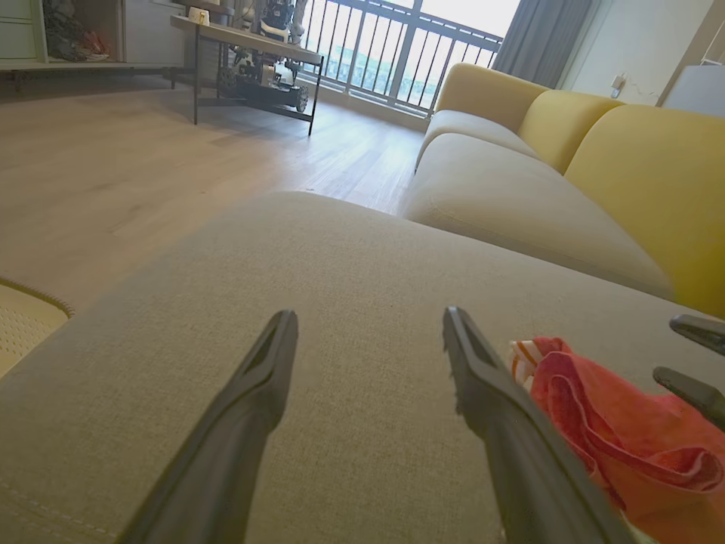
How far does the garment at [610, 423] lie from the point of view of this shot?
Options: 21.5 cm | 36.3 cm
21.5 cm
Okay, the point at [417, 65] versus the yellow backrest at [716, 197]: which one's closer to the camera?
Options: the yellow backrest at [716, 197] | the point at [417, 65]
the yellow backrest at [716, 197]
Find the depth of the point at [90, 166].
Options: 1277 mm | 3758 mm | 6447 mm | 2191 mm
1277 mm
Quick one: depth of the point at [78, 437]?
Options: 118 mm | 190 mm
190 mm
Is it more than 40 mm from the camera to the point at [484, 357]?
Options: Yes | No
Yes
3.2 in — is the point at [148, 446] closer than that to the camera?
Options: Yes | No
No
